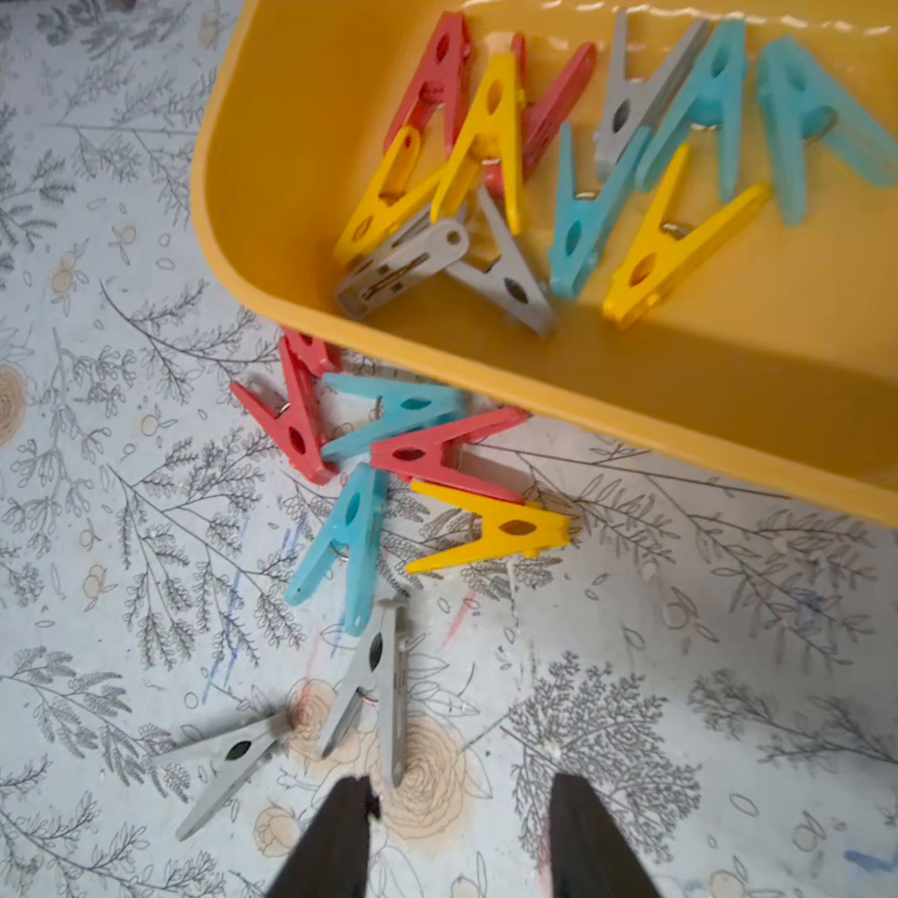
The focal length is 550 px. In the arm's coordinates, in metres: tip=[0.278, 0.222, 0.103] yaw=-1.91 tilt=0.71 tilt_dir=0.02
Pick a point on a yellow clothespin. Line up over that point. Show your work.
Yellow clothespin: pixel (529, 531)
Going straight down, the gripper lands at: (541, 712)
Gap right in the picture ≈ -0.002 m
Gap up in the picture ≈ 0.054 m
Picture right, in the arm's axes = (cos(yaw), sin(yaw)) = (cos(-1.91), sin(-1.91)) = (-0.333, -0.943)
Picture up, in the arm's axes = (-sin(yaw), cos(yaw)) = (0.943, -0.333)
Move = gap right · picture right + gap up · picture up = -0.002 · (-0.333, -0.943) + 0.054 · (0.943, -0.333) = (0.052, -0.016) m
Target = tip + move = (0.278, 0.222) + (0.052, -0.016) = (0.330, 0.206) m
Length of the move = √(0.052² + (-0.016)²) = 0.054 m
Already lined up (within 0.02 m)? 0.054 ≥ 0.02, so no
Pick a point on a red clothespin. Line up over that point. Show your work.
Red clothespin: pixel (414, 456)
Going straight down, the gripper lands at: (541, 712)
Gap right in the picture ≈ -0.043 m
Gap up in the picture ≈ 0.081 m
Picture right, in the arm's axes = (cos(yaw), sin(yaw)) = (cos(-1.91), sin(-1.91)) = (-0.333, -0.943)
Picture up, in the arm's axes = (-sin(yaw), cos(yaw)) = (0.943, -0.333)
Move = gap right · picture right + gap up · picture up = -0.043 · (-0.333, -0.943) + 0.081 · (0.943, -0.333) = (0.091, 0.014) m
Target = tip + move = (0.278, 0.222) + (0.091, 0.014) = (0.369, 0.236) m
Length of the move = √(0.091² + 0.014²) = 0.092 m
Already lined up (within 0.02 m)? 0.092 ≥ 0.02, so no
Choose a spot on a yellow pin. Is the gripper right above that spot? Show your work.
Yellow pin: pixel (660, 261)
Going straight down, the gripper lands at: (541, 712)
Gap right in the picture ≈ 0.043 m
Gap up in the picture ≈ 0.131 m
Picture right, in the arm's axes = (cos(yaw), sin(yaw)) = (cos(-1.91), sin(-1.91)) = (-0.333, -0.943)
Picture up, in the arm's axes = (-sin(yaw), cos(yaw)) = (0.943, -0.333)
Move = gap right · picture right + gap up · picture up = 0.043 · (-0.333, -0.943) + 0.131 · (0.943, -0.333) = (0.109, -0.084) m
Target = tip + move = (0.278, 0.222) + (0.109, -0.084) = (0.387, 0.138) m
Length of the move = √(0.109² + (-0.084)²) = 0.138 m
Lined up (within 0.02 m)? 0.138 ≥ 0.02, so no
